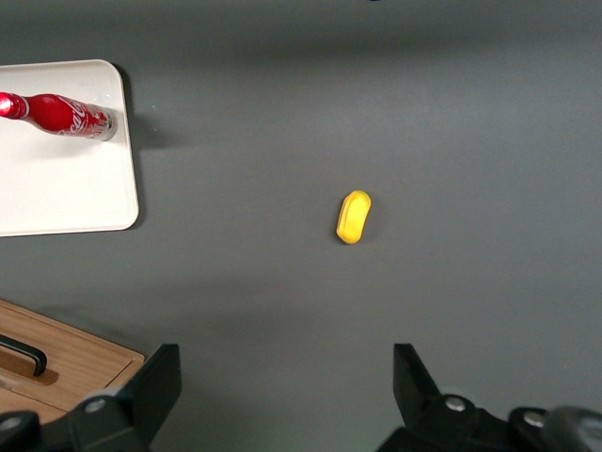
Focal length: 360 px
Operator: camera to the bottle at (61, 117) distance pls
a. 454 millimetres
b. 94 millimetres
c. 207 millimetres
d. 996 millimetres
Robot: a
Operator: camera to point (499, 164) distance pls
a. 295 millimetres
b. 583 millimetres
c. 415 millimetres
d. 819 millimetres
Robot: b
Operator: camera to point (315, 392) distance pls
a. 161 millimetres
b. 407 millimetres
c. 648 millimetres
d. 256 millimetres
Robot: c
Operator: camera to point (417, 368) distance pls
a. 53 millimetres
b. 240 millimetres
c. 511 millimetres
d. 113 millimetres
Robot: d
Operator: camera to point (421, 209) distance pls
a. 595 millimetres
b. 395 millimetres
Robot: a
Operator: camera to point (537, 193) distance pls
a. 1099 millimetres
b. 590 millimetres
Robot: b
